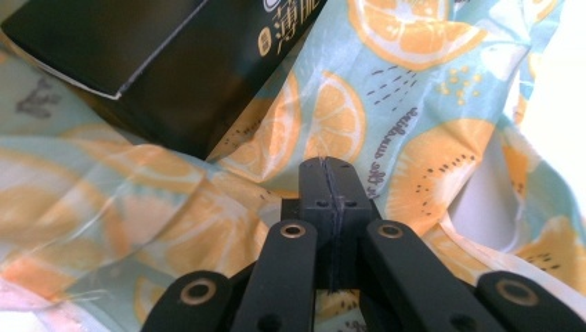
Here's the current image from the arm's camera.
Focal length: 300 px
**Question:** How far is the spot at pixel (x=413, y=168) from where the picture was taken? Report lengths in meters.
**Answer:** Roughly 0.098 meters from the viewpoint.

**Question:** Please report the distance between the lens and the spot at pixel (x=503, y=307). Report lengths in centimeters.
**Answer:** Estimated at 5.2 centimeters.

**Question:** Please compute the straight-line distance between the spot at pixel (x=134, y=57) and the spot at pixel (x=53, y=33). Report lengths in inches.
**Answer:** That's roughly 1.0 inches.

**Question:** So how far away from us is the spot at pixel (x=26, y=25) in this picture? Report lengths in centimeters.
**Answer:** Looks like 8.7 centimeters.

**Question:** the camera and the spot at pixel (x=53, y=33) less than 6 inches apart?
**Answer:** Yes.

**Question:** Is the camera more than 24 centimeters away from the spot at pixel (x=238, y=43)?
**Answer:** No.

